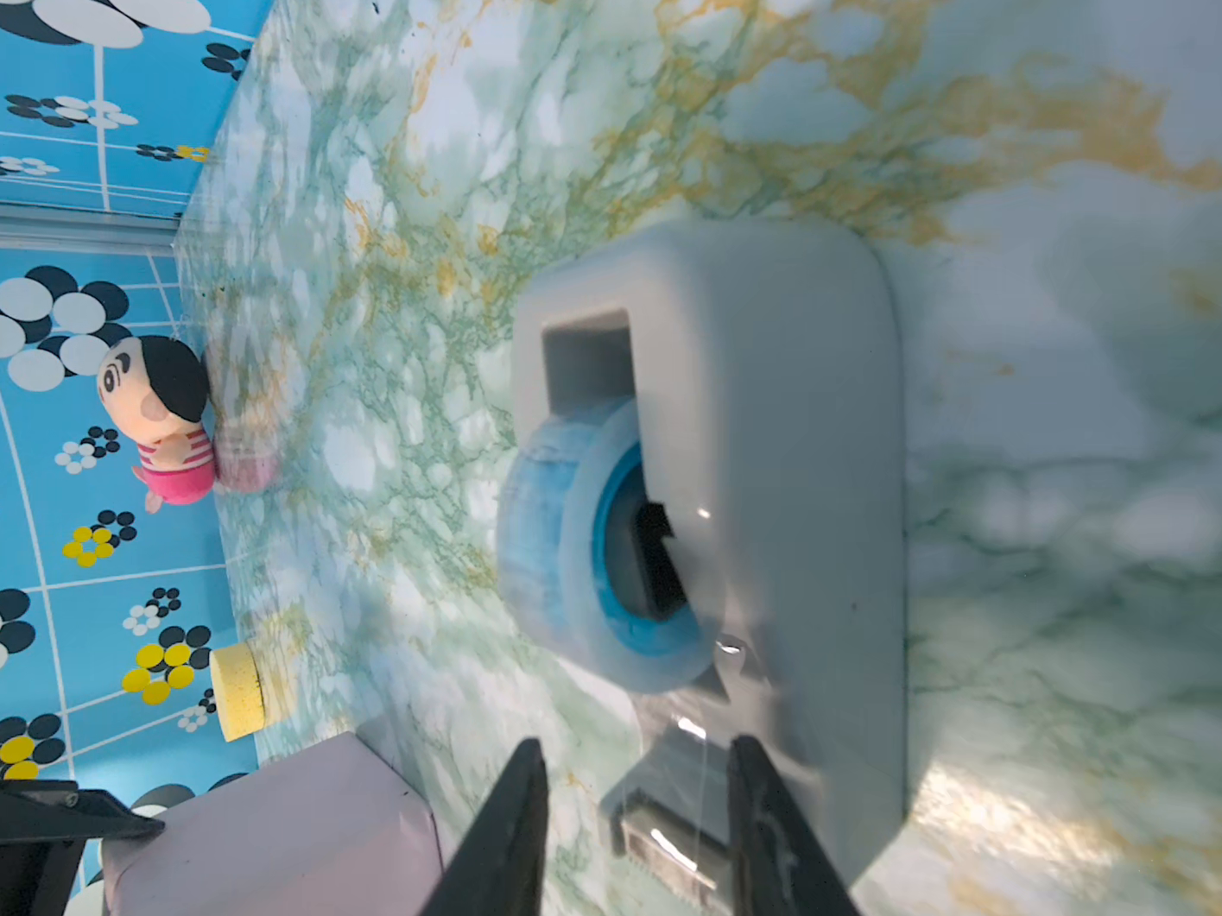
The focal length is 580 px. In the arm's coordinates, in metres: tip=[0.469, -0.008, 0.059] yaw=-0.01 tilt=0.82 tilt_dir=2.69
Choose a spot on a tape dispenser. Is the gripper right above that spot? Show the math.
Tape dispenser: at (771, 382)
Spot straight below the gripper: (694, 719)
Error right in the picture ≈ 0.017 m
Error up in the picture ≈ 0.060 m
Picture right, in the arm's axes = (cos(yaw), sin(yaw)) = (cos(-0.01), sin(-0.01)) = (1.000, -0.010)
Picture up, in the arm's axes = (-sin(yaw), cos(yaw)) = (0.010, 1.000)
Move = error right × picture right + error up × picture up = 0.017 × (1.000, -0.010) + 0.060 × (0.010, 1.000) = (0.018, 0.060) m
Target = tip + move = (0.469, -0.008) + (0.018, 0.060) = (0.487, 0.052) m
Distance to move = √(0.018² + 0.060²) = 0.063 m
Lined up (within 0.02 m)? 0.063 ≥ 0.02, so no
